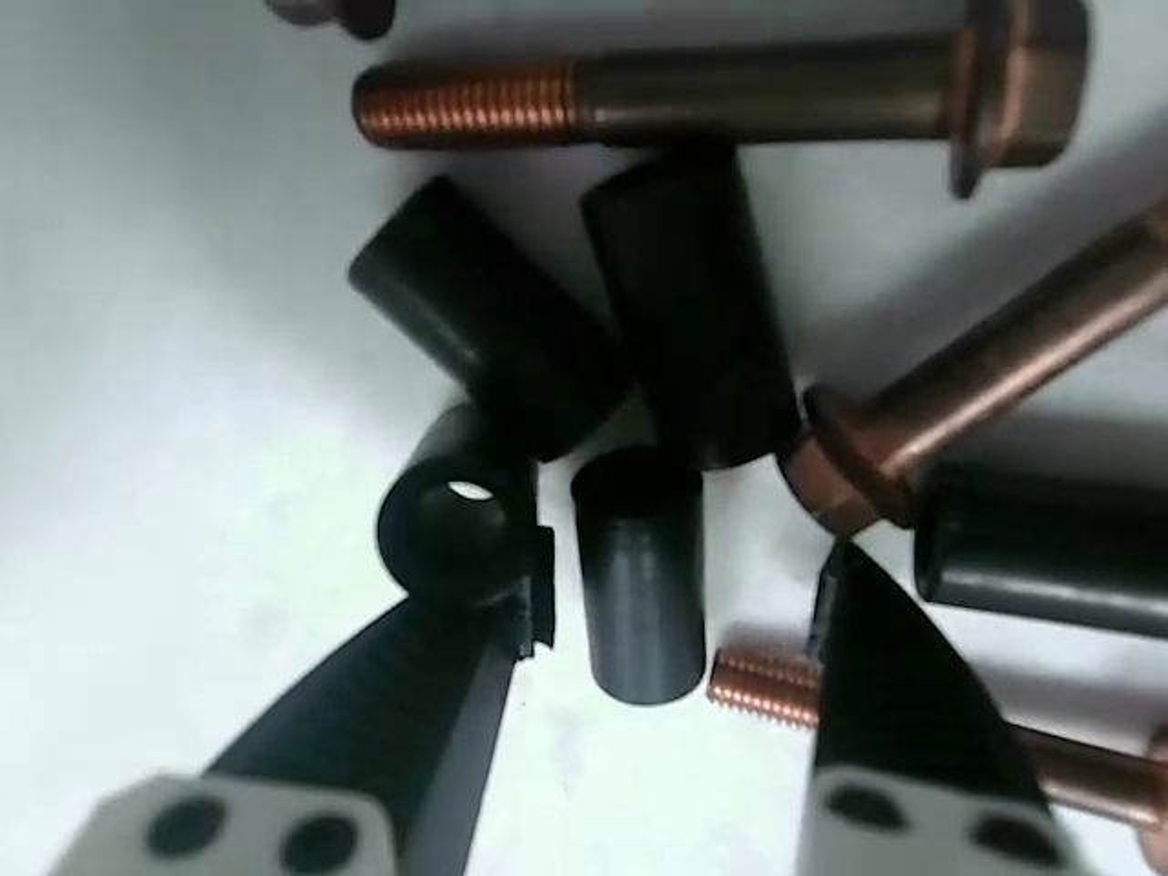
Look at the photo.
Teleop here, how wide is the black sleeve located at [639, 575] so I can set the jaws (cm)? Maybe 1.6 centimeters.
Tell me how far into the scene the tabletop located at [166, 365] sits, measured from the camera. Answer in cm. Approximately 12.6 centimeters.
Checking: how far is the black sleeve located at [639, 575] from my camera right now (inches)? About 4.2 inches from the camera.
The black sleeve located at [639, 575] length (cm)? Estimated 3.8 centimeters.
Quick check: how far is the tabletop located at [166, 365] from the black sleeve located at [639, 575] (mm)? roughly 79 millimeters
